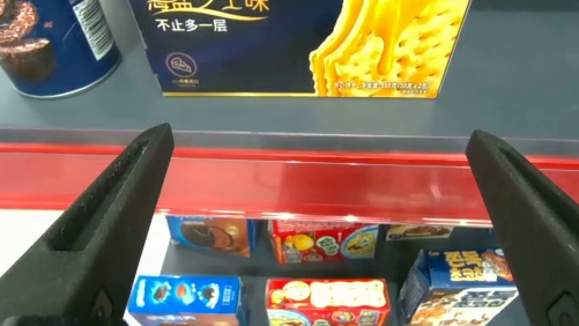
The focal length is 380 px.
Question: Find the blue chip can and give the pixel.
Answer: (x=36, y=19)

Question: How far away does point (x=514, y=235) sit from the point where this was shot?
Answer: 9.8 centimeters

